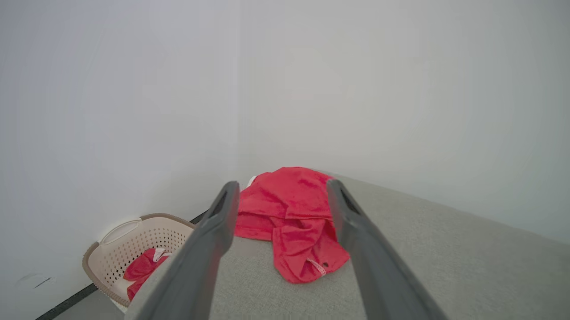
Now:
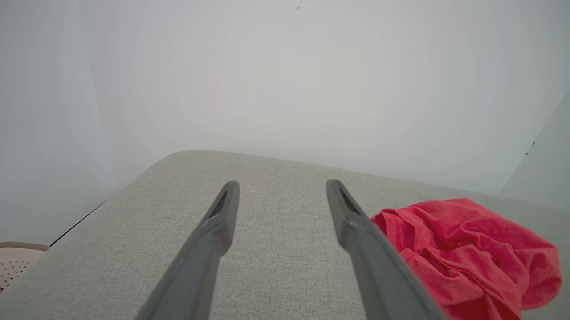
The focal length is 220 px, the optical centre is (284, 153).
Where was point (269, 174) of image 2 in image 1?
[380, 197]
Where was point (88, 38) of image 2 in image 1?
[239, 72]
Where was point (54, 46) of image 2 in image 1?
[218, 77]
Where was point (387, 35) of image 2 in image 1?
[527, 67]
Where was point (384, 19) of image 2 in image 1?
[523, 51]
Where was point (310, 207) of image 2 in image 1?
[426, 237]
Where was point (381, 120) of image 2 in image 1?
[513, 159]
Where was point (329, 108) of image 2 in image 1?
[447, 140]
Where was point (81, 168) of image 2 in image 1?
[217, 168]
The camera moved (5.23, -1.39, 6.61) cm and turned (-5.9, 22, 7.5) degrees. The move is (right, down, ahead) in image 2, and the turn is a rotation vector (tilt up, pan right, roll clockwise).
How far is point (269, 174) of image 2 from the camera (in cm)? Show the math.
In image 1: (380, 197)
Lens distortion: small
Without the rotation = (380, 197) rotated by (5.9, -22, -7.5) degrees = (293, 165)
Shift in x = 293 - 269 = 24 px
Pixels from centre = 293 - 284 = 9 px
Depth = (focal length * move right - pixels from centre * move ahead) / shift = (220 * 5.23 - 9 * 6.61) / 24 = (1150.6 - 59.49) / 24 = 1091.11 / 24 = 45.5 cm
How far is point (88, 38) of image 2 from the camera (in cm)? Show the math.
In image 1: (239, 72)
Lens distortion: too large to triangulate
Depth by eye ≈ 56.3 cm
